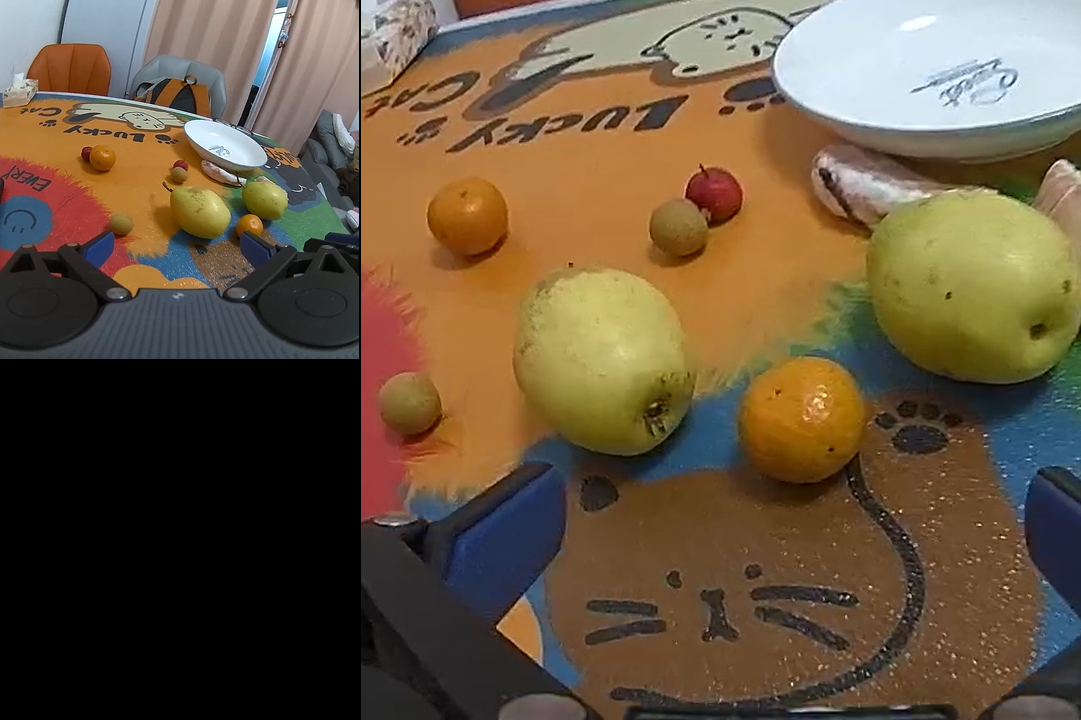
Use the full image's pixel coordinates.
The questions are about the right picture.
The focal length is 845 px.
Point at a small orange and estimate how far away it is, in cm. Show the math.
Position in the image: (804, 418)
Edge pixels: (738, 420), (868, 420)
Apparent span = 868 - 738 = 130 px
Actual span ≈ 4.0 cm
Depth = focal length · actual span / apparent span = 845 · 4.0 / 130 = 26.0 cm
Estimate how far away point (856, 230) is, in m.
0.368
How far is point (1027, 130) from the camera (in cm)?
33.6
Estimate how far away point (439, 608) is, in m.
0.070
